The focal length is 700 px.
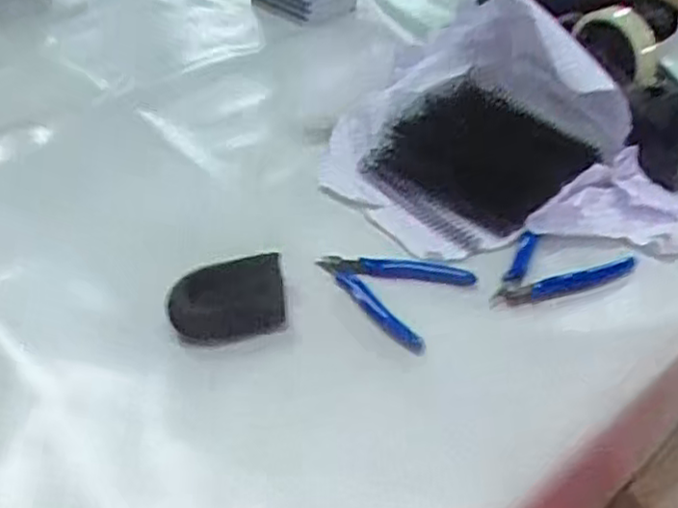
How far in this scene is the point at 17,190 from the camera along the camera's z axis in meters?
0.685

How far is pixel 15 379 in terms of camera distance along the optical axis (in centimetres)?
51.9

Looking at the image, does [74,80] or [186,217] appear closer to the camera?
[186,217]

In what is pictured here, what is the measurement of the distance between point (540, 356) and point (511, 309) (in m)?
0.042

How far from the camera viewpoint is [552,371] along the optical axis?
1.632ft

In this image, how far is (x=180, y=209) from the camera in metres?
0.697

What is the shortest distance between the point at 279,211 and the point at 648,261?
0.333 meters

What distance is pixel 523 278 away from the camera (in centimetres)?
54.2

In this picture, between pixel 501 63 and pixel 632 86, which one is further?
pixel 501 63

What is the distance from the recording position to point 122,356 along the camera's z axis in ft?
1.657

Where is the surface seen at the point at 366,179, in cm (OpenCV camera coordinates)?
(2.6, -7.0, 66.2)

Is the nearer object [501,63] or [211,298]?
[211,298]

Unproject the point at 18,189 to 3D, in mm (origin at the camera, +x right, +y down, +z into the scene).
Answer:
(-311, -63, 685)

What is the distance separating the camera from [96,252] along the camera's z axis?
679 millimetres

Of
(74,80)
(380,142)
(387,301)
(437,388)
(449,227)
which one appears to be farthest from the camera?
(74,80)

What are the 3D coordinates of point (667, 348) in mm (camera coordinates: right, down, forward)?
(236, 68, 505)

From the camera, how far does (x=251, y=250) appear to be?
0.714 m

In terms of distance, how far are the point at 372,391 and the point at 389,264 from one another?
0.384 feet

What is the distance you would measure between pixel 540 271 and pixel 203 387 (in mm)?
269

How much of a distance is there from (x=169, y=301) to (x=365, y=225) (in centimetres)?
19.4

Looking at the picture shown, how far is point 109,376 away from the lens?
0.496 metres

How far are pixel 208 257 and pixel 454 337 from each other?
294mm

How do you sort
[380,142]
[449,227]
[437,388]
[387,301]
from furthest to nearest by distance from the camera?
[380,142] > [449,227] > [387,301] > [437,388]
